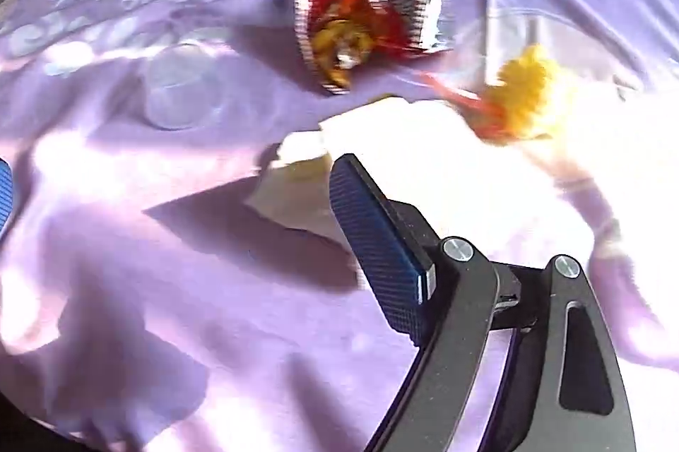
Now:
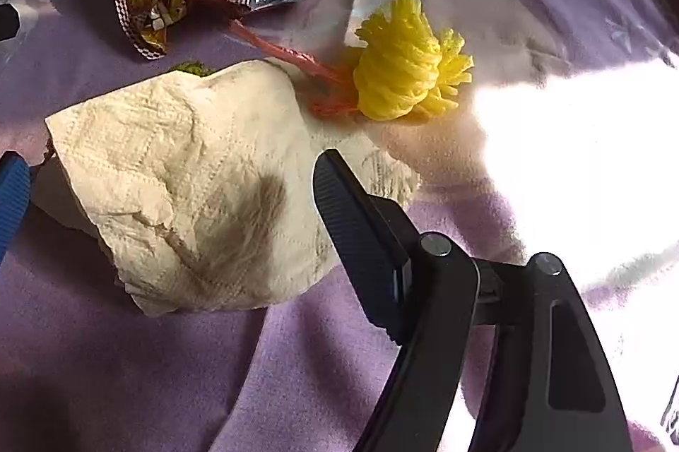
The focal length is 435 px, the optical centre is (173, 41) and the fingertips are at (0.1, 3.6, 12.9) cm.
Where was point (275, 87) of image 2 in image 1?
[453, 115]
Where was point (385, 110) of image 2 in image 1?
[530, 128]
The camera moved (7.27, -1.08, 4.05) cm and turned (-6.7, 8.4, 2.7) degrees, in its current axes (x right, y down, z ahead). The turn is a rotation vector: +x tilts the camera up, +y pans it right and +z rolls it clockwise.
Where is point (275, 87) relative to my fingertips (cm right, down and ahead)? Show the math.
In image 1: (453, 115)
Lens distortion: too large to triangulate
Depth: about 14.3 cm
Right of the camera = (x - centre x) * depth / focal length = (275 - 173) * 14.3 / 435 = 3.4 cm
Down from the camera = (y - centre y) * depth / focal length = (87 - 41) * 14.3 / 435 = 1.5 cm
From the fingertips = (right, down, depth) - fingertips = (3.4, 1.5, 14.3) - (0.1, 3.6, 12.9) = (3.3, -2.1, 1.4) cm
Is that point where the fingertips would close? no
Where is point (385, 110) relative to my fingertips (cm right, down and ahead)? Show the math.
In image 1: (530, 128)
Lens distortion: too large to triangulate
Depth: about 14.0 cm
Right of the camera: about 7.5 cm
Down from the camera: about 2.4 cm
From the fingertips = (right, down, depth) - fingertips = (7.5, 2.4, 14.0) - (0.1, 3.6, 12.9) = (7.4, -1.2, 1.1) cm
Is that point where the fingertips would close? no
